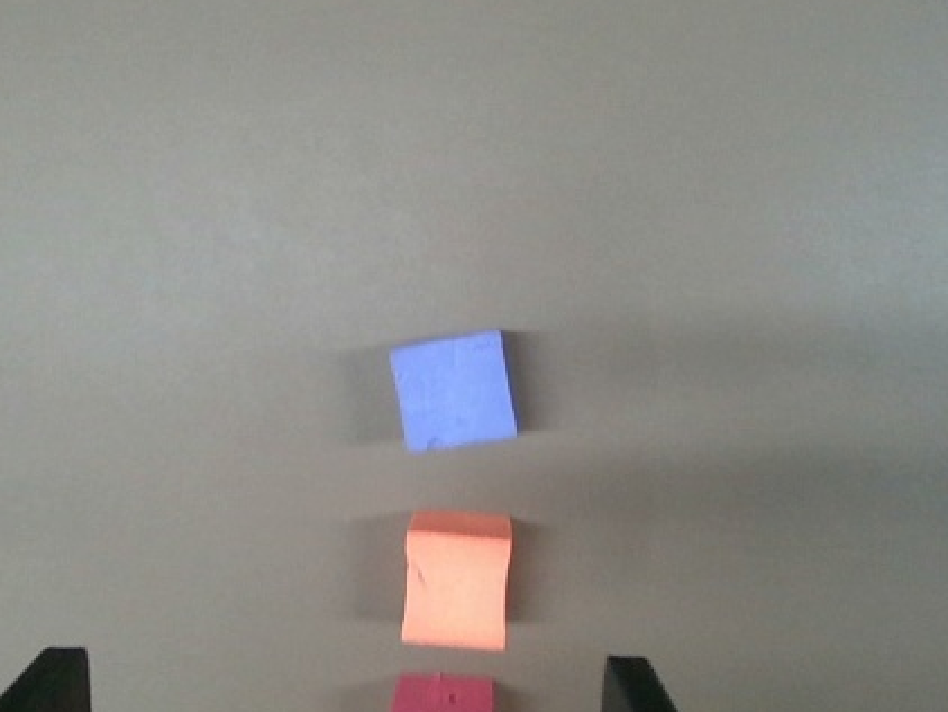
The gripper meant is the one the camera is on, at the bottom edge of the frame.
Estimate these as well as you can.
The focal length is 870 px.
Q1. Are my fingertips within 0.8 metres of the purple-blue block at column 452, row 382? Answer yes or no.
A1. Yes.

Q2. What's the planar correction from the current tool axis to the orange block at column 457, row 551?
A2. Right 1.6 inches and down 2.6 inches.

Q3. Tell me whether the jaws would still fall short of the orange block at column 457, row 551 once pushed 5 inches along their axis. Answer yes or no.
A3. Yes.

